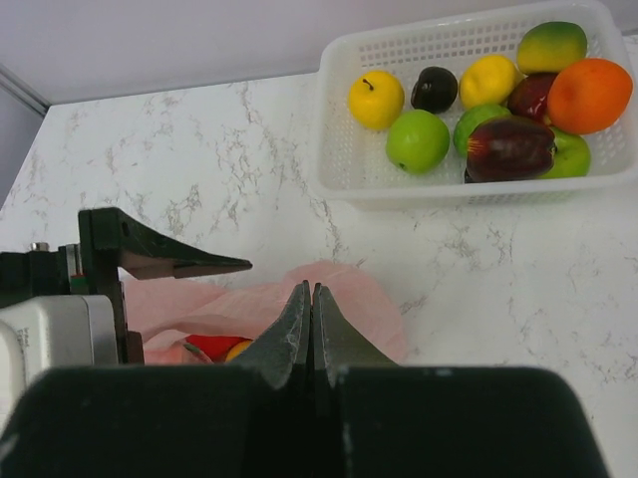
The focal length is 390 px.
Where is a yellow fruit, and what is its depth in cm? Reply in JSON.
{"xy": [375, 97], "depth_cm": 53.1}
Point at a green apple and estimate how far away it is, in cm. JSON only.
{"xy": [417, 144], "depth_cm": 47.8}
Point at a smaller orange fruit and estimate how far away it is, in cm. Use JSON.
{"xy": [590, 94], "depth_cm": 38.1}
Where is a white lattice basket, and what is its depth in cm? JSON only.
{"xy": [353, 171], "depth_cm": 55.8}
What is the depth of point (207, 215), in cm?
61.5
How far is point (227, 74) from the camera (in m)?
0.73
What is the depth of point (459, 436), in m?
0.03
